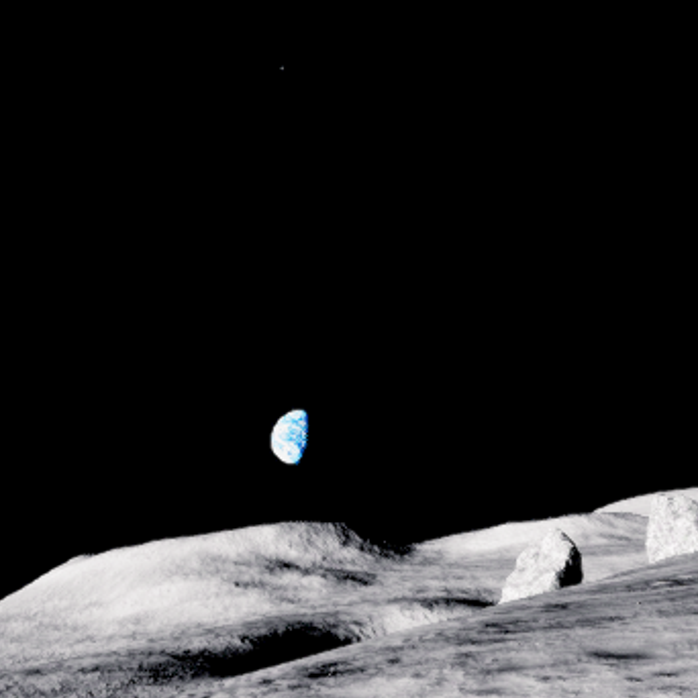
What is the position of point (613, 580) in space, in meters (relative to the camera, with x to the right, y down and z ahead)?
(10.63, 9.42, 24.00)

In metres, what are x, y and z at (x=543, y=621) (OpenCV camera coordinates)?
(4.29, 6.03, 13.21)

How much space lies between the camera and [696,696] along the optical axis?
18.6ft

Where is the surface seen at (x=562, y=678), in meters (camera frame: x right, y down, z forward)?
(2.71, 4.22, 7.56)

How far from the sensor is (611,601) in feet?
47.2

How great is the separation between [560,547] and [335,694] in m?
45.2

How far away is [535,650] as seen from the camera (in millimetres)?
9803

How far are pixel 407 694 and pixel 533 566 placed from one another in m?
46.0

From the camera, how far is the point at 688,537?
4757 cm

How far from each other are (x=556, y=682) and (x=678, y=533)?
4875cm

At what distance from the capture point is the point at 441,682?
891 cm

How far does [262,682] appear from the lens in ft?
50.9

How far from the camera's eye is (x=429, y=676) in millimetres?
9518

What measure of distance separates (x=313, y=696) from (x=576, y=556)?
45.1 m

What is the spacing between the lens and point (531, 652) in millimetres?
9701

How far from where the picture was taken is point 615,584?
20474 mm
